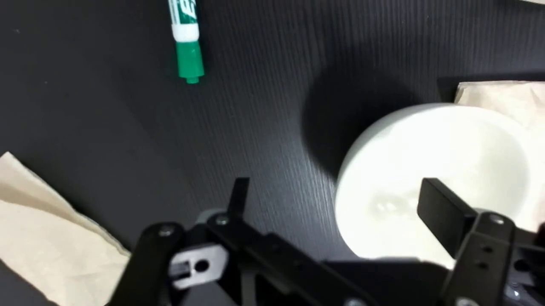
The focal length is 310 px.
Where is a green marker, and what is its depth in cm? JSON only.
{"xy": [190, 62], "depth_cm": 20.9}
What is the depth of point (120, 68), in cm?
22.7
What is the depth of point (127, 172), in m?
0.265
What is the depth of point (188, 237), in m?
0.112
